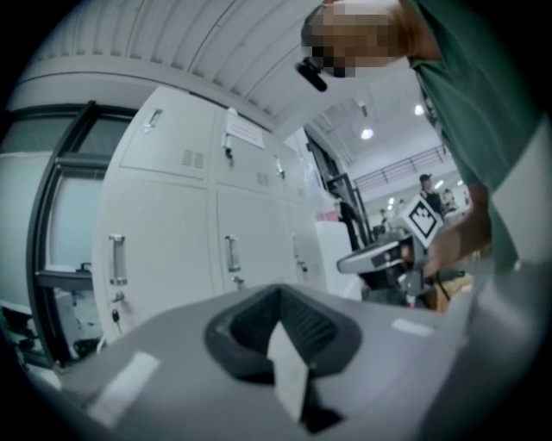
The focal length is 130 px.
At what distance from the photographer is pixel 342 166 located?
5.301 m

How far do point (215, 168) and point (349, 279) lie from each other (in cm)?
109.2

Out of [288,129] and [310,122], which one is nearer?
[288,129]

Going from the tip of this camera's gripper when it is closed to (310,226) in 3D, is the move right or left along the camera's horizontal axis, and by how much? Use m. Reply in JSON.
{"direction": "right", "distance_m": 0.177}

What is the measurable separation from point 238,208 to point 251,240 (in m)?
0.118

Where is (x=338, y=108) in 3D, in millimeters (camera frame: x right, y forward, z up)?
(2063, 3302, 3837)

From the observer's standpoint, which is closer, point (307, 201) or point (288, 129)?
point (307, 201)

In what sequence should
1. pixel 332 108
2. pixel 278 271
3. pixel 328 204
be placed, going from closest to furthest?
pixel 278 271 → pixel 328 204 → pixel 332 108

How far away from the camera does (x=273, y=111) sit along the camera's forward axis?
144.2cm

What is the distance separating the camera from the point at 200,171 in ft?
1.172

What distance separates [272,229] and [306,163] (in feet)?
3.076

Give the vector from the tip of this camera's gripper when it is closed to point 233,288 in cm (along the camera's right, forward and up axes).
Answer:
(-13.2, 22.1, -13.5)

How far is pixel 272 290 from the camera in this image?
101 mm

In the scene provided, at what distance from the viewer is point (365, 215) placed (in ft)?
12.007

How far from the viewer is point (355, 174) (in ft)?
19.047

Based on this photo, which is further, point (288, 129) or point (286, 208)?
point (288, 129)

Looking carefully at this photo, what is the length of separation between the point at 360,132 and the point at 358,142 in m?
0.630

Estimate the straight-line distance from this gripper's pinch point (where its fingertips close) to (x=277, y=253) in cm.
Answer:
38.4

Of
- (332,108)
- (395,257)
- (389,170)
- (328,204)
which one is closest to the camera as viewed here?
(395,257)

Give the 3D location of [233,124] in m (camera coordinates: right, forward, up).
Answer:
(-0.206, 0.507, 0.455)

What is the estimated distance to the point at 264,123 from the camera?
4.650ft

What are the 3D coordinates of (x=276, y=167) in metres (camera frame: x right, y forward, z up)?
(-0.005, 0.649, 0.283)

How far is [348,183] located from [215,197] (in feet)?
10.909

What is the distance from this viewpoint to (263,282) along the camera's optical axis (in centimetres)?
40.6

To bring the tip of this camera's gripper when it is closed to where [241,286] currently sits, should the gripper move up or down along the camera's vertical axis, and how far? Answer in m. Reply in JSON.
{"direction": "down", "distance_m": 0.137}

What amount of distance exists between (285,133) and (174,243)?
1.848 meters

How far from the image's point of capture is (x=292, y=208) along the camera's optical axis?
2.125 feet
